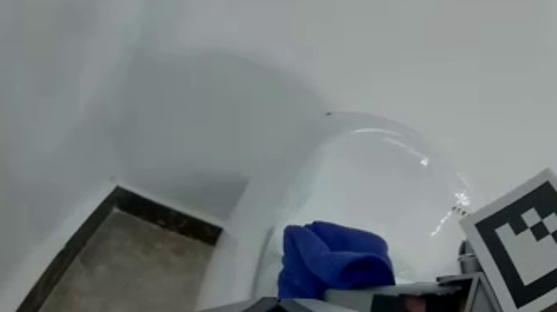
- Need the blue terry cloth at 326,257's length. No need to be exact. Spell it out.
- nine centimetres
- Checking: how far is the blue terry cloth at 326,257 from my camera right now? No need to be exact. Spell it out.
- eighteen centimetres
